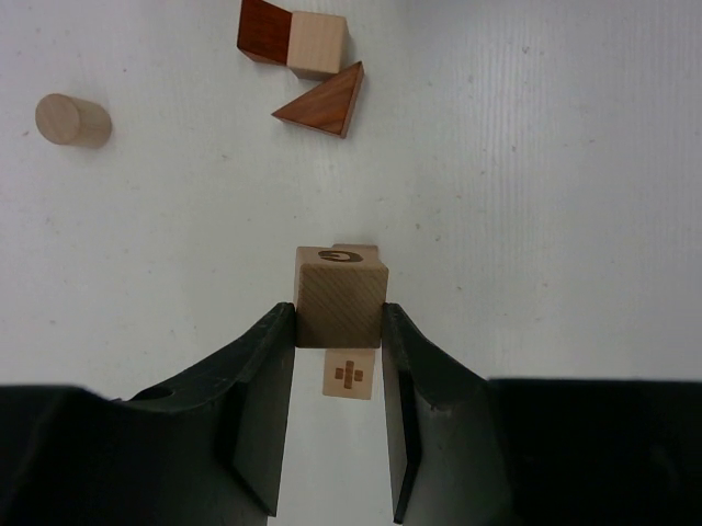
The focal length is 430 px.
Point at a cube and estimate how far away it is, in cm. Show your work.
Location: (340, 284)
Endpoints: (295, 297), (385, 297)
Span in pixels = 385 - 295 = 90 px
Actual span ~ 3.0 cm
Distance = focal length * actual span / span in pixels = 430 * 3.0 / 90 = 14.3 cm
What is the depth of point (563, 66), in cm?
26.1
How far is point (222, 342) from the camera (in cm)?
30.4
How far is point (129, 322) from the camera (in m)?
0.305
